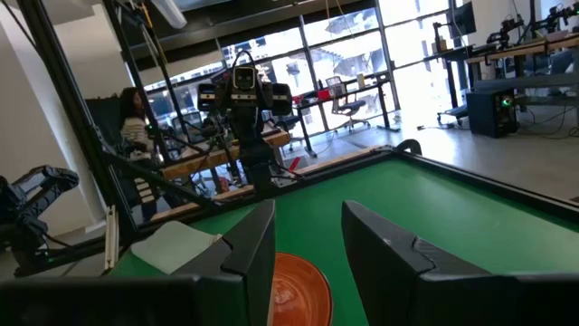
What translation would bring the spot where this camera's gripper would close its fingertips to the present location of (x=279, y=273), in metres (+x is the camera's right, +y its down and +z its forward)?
(-0.024, 0.139, 0.314)

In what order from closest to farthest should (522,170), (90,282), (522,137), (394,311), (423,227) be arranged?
(90,282) → (394,311) → (423,227) → (522,170) → (522,137)

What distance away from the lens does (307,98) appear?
4835 mm

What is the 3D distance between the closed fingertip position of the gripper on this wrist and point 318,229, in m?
0.449

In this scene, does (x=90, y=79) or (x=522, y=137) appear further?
(x=90, y=79)

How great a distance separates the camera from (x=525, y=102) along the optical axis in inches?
142.74

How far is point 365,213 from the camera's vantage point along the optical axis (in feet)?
0.305

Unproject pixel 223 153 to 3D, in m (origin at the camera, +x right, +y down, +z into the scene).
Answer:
(-0.394, -0.057, 1.776)

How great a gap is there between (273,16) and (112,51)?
2.549 meters

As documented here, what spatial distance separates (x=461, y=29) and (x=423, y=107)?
1.616 m

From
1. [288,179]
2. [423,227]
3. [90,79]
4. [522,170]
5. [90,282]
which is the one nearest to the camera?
[90,282]

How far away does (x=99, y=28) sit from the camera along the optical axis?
167.18 inches

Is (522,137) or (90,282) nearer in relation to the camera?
(90,282)

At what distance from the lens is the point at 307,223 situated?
22.89 inches

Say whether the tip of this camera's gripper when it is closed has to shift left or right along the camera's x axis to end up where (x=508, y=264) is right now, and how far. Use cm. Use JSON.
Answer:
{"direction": "right", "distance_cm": 24.3}

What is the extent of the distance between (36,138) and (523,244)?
4911 millimetres

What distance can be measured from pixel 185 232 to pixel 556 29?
403.2 cm

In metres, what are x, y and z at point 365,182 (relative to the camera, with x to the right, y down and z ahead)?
(0.185, 0.046, 0.706)

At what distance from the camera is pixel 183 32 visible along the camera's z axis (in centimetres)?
486.2

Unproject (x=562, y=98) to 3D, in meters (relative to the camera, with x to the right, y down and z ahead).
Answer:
(3.248, -0.767, 3.467)

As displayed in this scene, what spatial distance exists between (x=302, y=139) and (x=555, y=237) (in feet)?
15.161

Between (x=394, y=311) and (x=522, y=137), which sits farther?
(x=522, y=137)

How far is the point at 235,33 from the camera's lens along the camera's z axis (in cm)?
497.6

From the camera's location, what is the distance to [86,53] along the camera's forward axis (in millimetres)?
4246

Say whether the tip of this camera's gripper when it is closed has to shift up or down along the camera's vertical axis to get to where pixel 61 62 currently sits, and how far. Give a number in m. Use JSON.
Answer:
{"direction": "up", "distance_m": 0.240}

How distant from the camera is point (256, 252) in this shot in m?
0.066

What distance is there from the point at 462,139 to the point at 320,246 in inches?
153.33
